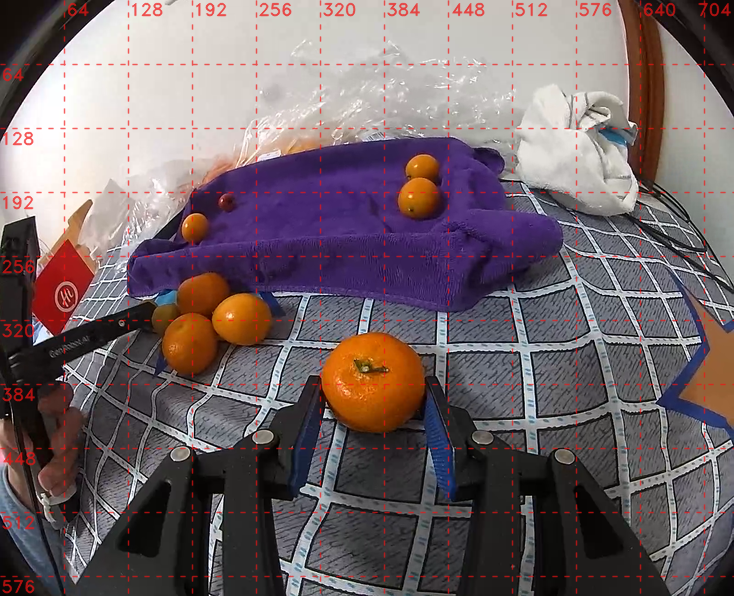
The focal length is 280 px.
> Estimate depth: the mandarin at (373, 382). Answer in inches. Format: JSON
{"answer_in": 3.9}
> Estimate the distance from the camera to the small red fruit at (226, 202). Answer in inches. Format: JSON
{"answer_in": 11.7}
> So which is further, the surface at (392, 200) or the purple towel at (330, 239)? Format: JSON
{"answer": "surface at (392, 200)"}
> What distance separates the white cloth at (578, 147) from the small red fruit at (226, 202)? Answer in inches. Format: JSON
{"answer_in": 14.9}
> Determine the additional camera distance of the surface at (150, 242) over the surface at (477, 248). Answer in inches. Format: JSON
{"answer_in": 4.1}
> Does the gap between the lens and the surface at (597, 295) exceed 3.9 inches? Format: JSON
{"answer": true}
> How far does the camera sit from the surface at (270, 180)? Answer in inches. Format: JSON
{"answer_in": 12.9}
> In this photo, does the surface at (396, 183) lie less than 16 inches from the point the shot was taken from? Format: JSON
{"answer": true}
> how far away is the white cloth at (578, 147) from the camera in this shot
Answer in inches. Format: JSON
{"answer_in": 6.2}
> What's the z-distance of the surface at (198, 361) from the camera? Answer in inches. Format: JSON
{"answer_in": 5.7}
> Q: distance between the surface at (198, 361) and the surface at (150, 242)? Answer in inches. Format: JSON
{"answer_in": 8.0}
